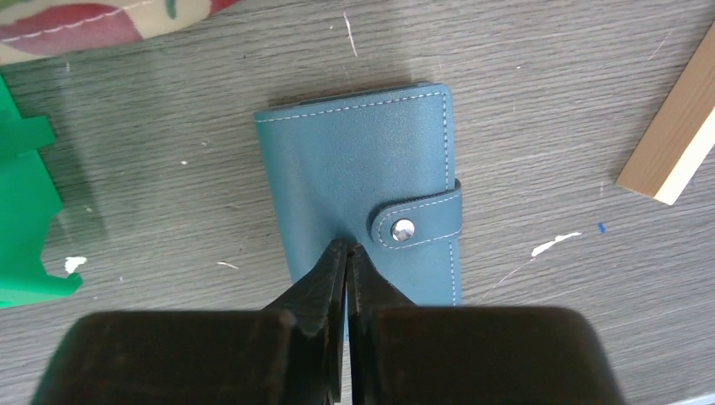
### If this image were split down the middle into two tiles, which tile would lack the part of the floral cloth at pixel (48, 27), right or left?
Right

### Viewed in portrait after a clockwise quarter-turn, does the floral cloth at pixel (48, 27) lie toward the top or bottom?
Top

